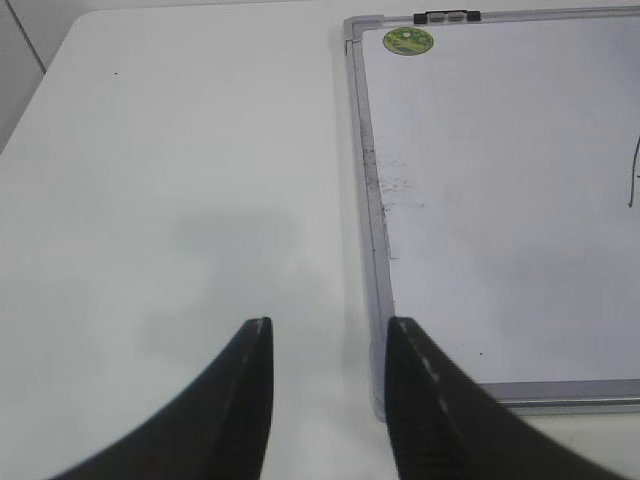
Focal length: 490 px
Where along the depth axis is the spot at pixel (x=156, y=268), counting from the camera (centimetres)? -> The depth is 37.5 centimeters.
Find the depth of the spot at pixel (x=264, y=151). Answer in centimetres. -> 45.8 centimeters or so.
Work out how far the spot at pixel (x=561, y=181) is from the camera's viewpoint. Answer in centimetres. -> Around 41.7 centimeters.
Please report the distance between the lens and the spot at pixel (x=15, y=360). Answer in centimetres. -> Roughly 32.9 centimeters from the viewpoint.
Tell me how far into the scene the spot at pixel (x=541, y=188) sits, measured from the camera. Answer in centimetres. -> The camera is 41.2 centimeters from the spot at pixel (x=541, y=188).
Camera-wise, the spot at pixel (x=601, y=88) or the spot at pixel (x=564, y=248), which is closer? -> The spot at pixel (x=564, y=248) is the nearer one.
